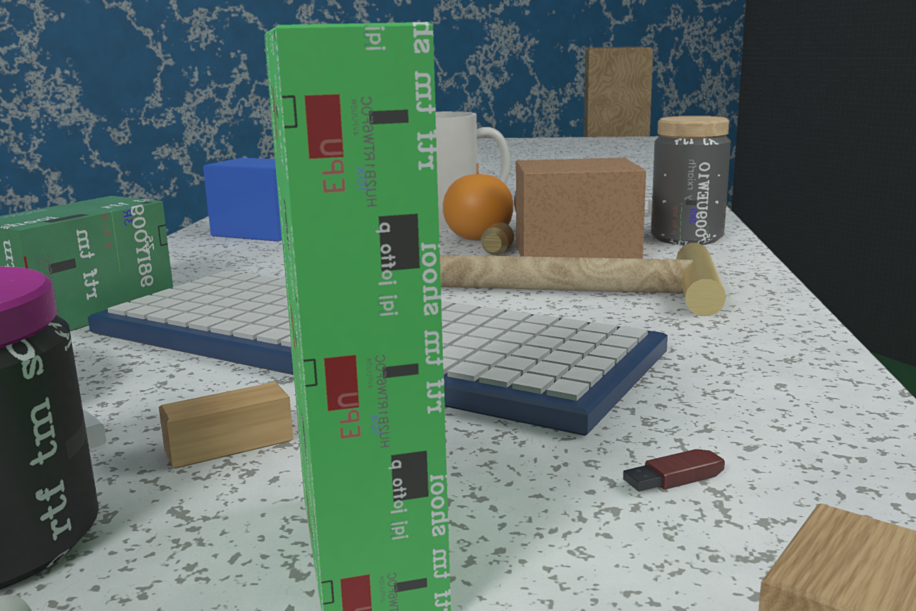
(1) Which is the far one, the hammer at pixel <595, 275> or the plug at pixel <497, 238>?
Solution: the plug
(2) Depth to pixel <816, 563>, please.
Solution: 22.6 cm
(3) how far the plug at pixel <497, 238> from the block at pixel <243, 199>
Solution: 26.7 cm
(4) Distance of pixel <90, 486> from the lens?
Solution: 33.3 cm
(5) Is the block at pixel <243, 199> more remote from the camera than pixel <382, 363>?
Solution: yes
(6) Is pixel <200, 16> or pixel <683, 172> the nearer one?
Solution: pixel <683, 172>
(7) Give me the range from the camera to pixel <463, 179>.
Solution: 81.0 cm
